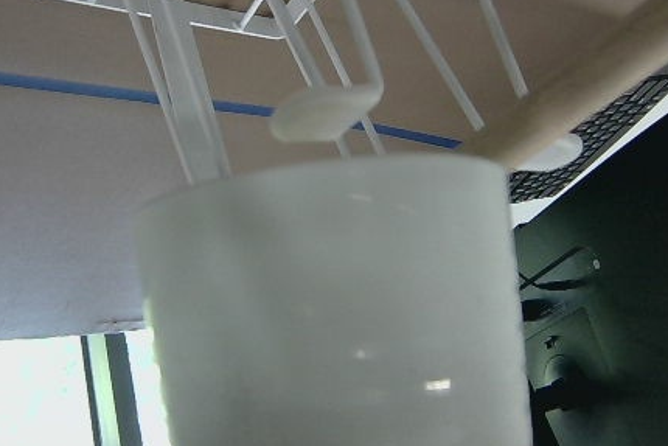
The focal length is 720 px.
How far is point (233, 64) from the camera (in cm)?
41.1
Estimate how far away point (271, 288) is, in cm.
11.1
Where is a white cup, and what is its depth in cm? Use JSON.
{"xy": [333, 308], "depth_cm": 10.9}
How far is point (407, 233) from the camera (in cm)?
11.2
